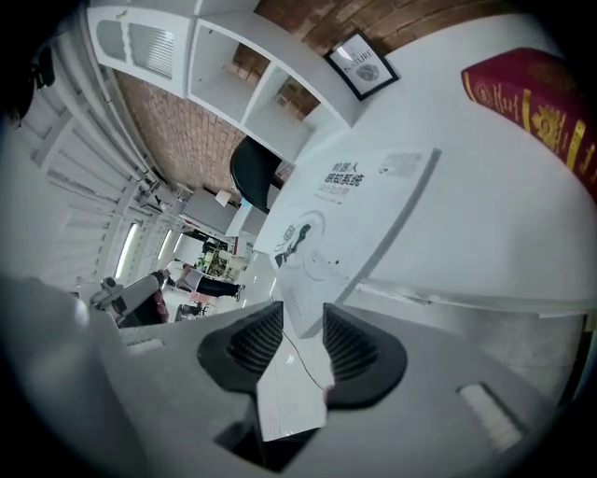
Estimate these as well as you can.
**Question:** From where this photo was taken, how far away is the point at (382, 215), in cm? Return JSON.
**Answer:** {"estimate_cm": 13.9}

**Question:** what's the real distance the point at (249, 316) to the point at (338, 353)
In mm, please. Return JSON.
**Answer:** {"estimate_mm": 62}

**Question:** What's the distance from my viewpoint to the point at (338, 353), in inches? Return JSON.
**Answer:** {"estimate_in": 3.0}

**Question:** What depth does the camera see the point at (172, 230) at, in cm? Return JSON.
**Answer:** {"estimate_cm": 359.4}

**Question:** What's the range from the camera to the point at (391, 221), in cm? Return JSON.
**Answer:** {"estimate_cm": 12.8}

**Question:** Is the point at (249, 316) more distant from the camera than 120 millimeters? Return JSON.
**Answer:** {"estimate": false}

